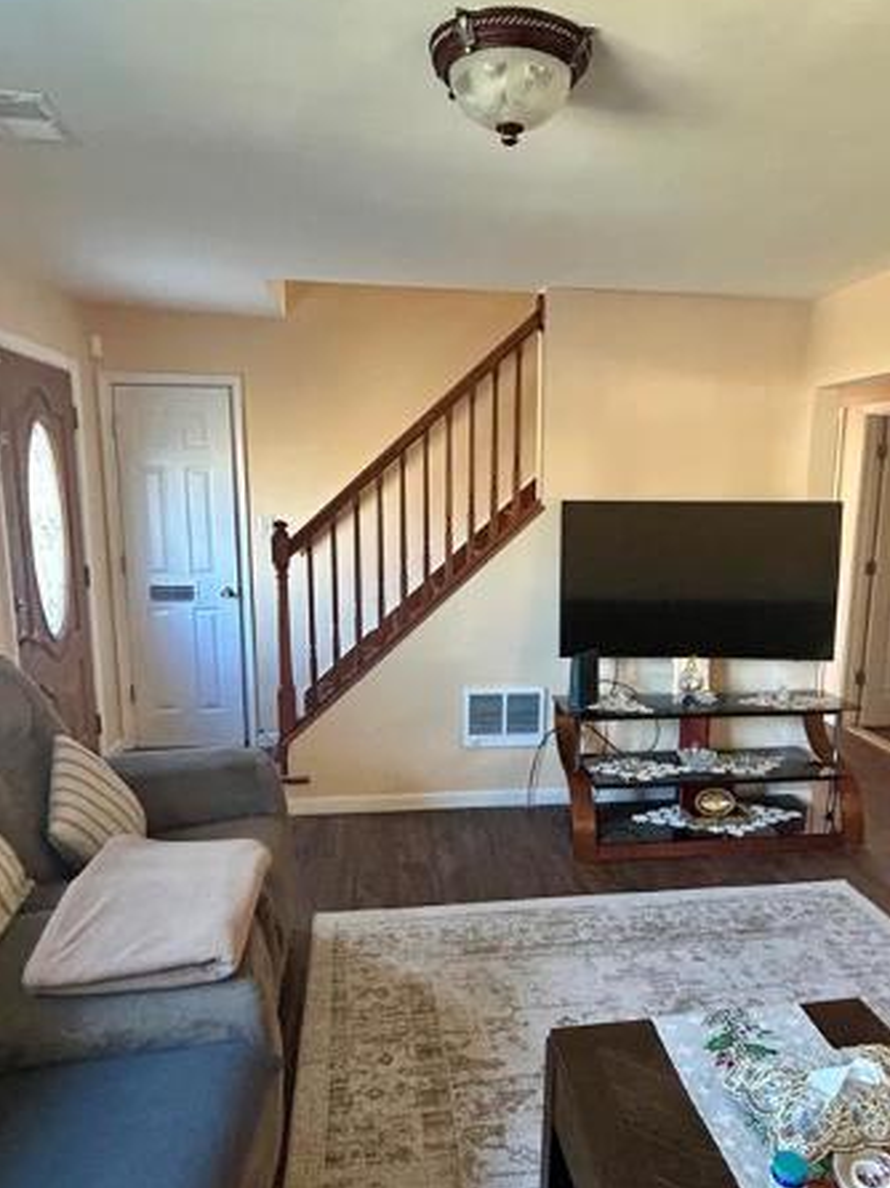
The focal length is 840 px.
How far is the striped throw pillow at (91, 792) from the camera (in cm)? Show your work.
Edge pixels: (73, 738), (73, 868)
Physical size ≈ 34.4 cm
Size in pixels = 868 - 738 = 130 px
Distance = focal length · physical size / size in pixels = 840 · 34.4 / 130 = 222.3 cm
